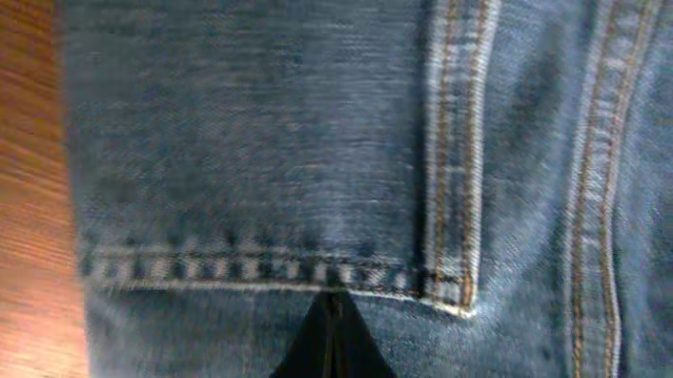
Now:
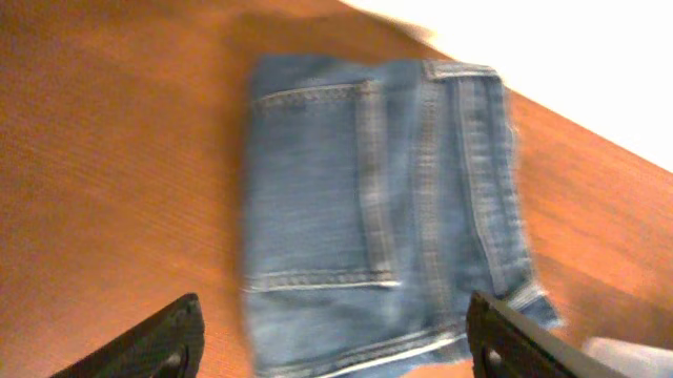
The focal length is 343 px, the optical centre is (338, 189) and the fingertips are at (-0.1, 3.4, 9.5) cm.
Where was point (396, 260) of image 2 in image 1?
[495, 250]
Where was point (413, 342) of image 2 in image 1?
out of view
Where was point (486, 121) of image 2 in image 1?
out of view
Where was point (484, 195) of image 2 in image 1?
out of view
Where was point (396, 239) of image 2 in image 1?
[506, 194]
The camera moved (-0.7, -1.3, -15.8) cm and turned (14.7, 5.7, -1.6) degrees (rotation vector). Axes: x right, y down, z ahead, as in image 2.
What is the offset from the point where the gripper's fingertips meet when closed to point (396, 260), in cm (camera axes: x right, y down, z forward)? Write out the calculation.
Same point in image 1: (495, 250)
Lens distortion: small
With the camera's turn undone = (495, 250) rotated by (-14.7, -5.7, 1.6) degrees = (463, 347)
Disparity in y = 347 − 260 = 87 px
Pixels from centre = 347 − 189 = 158 px
Depth = (focal length × move down − pixels from centre × move ahead) / disparity = (343 × (-1.3) − 158 × (-15.8)) / 87 = (-445.9 − (-2496.4)) / 87 = 2050.5 / 87 = 23.6 cm
Right of the camera = (x − centre x) × depth / focal length = (396 − 338) × 23.6 / 343 = 4.0 cm
Down from the camera = (y − centre y) × depth / focal length = (260 − 189) × 23.6 / 343 = 4.9 cm
From the fingertips = (right, down, depth) − fingertips = (4.0, 4.9, 23.6) − (-0.1, 3.4, 9.5) = (4.1, 1.5, 14.1) cm
Would closing now pinch that exact spot? no
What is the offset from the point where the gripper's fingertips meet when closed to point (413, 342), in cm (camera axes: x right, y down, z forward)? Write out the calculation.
Same point in image 1: out of view, so can't triangulate
Estimated depth ≈ 24.1 cm
Right of the camera ≈ 5.3 cm
Down from the camera ≈ 10.9 cm
From the fingertips = (right, down, depth) − fingertips = (5.3, 10.9, 24.1) − (-0.1, 3.4, 9.5) = (5.4, 7.5, 14.6) cm
Would closing now pinch that exact spot? no
